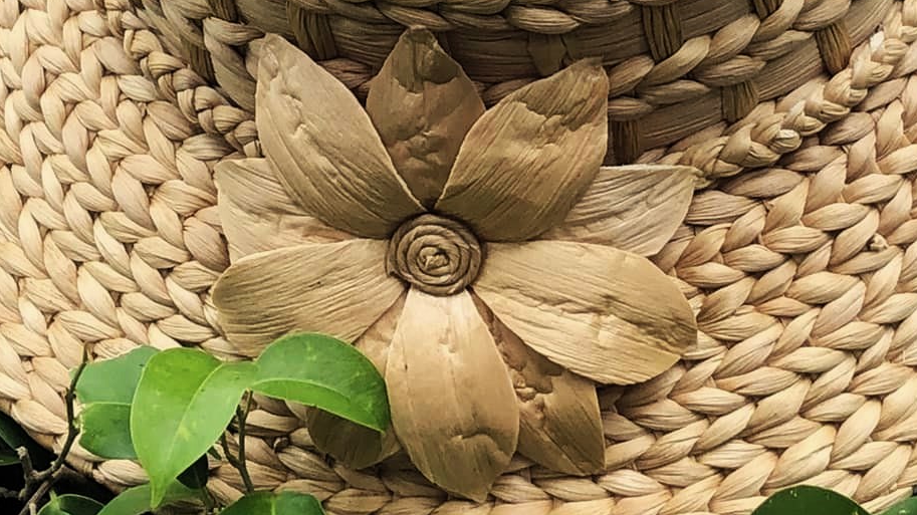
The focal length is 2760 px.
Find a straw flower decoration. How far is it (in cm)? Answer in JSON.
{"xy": [453, 256], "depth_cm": 65.7}
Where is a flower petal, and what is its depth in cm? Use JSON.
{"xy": [589, 307], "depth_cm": 65.3}
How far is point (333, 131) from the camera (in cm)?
64.8
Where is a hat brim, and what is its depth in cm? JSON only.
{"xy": [775, 257], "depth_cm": 67.1}
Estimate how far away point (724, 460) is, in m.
0.66
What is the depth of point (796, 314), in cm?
66.9
